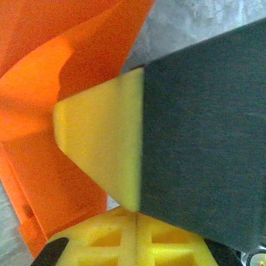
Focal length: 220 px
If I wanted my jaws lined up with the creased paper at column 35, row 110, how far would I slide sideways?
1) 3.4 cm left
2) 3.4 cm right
1) 3.4 cm left
